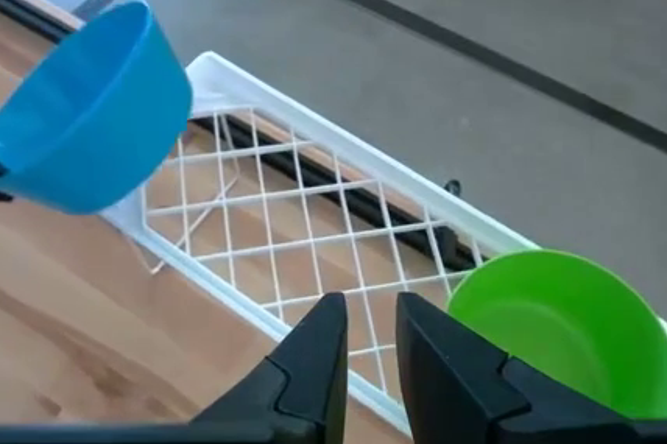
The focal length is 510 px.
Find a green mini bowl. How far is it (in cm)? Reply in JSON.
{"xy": [543, 301], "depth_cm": 27.8}
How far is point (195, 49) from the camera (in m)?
1.624
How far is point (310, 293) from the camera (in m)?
0.445
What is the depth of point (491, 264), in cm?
25.9
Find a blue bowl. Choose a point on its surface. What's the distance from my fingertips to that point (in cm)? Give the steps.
Where the fingertips would meet: pixel (385, 322), depth: about 10.9 cm
Blue bowl: pixel (84, 128), depth: about 21.2 cm
Ahead = object depth - fingertip depth = 21.2 - 10.9 = 10.3 cm
Right of the fingertips: about -11.5 cm
Down from the fingertips: about -6.3 cm
Straight-line distance = sqrt(ahead^2 + right^2 + down^2) = sqrt(10.3^2 + (-11.5)^2 + (-6.3)^2) = 16.7 cm
